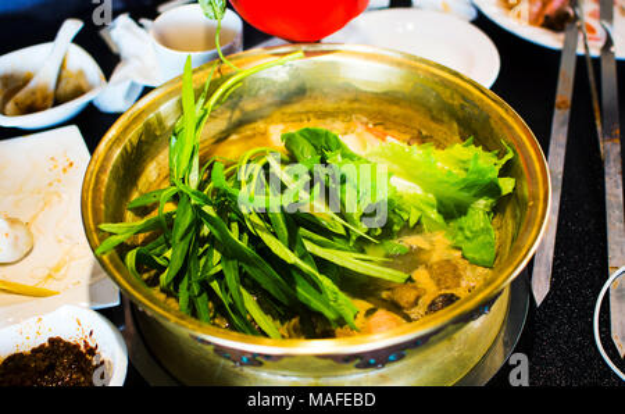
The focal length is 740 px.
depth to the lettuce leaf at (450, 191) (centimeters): 50.0
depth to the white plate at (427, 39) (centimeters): 71.4
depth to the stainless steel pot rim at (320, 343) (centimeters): 39.8
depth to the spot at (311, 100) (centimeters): 59.1
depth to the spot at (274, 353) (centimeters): 39.7
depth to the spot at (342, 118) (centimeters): 59.7
